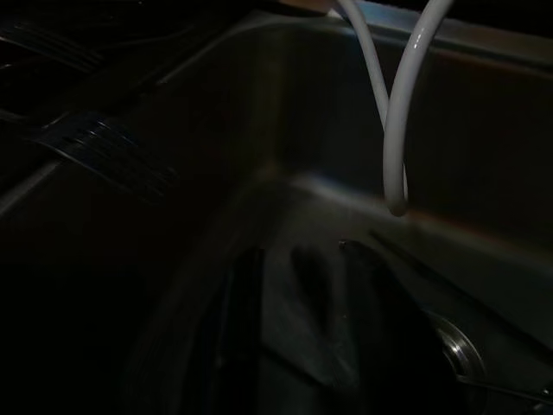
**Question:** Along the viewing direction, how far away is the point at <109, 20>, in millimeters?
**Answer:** 201

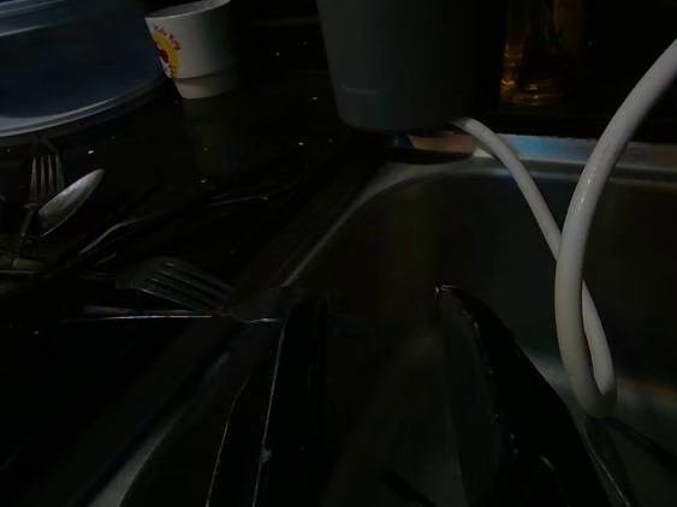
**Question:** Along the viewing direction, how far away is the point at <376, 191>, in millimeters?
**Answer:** 352

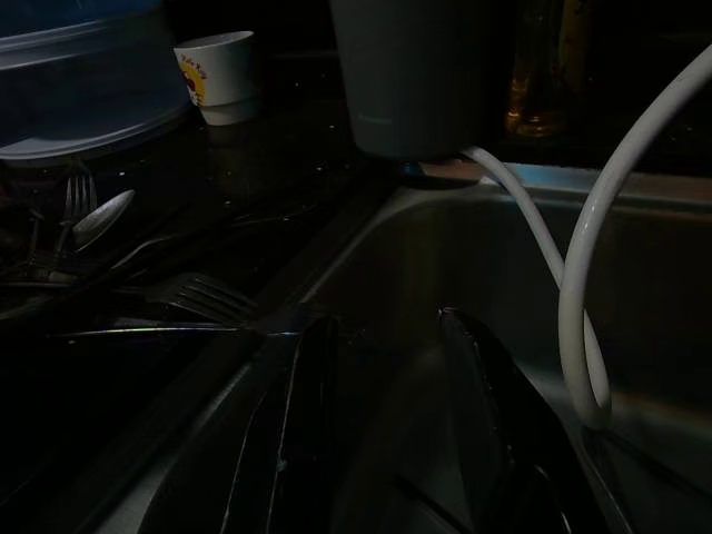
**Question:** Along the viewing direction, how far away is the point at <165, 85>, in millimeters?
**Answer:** 513

